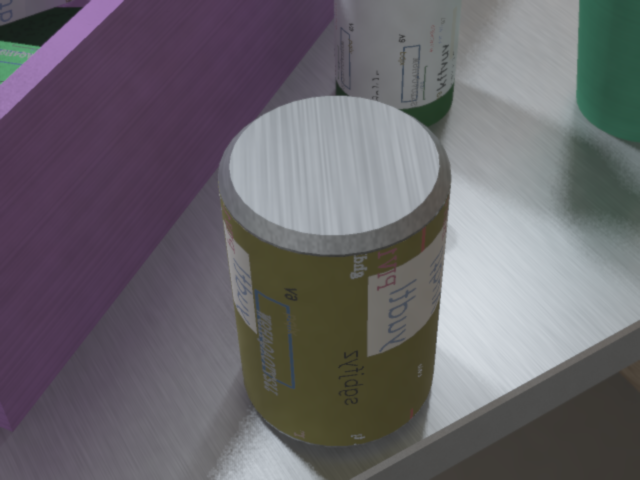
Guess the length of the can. 12.6 centimetres.
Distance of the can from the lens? 30.6 centimetres.
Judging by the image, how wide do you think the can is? 7.0 centimetres.
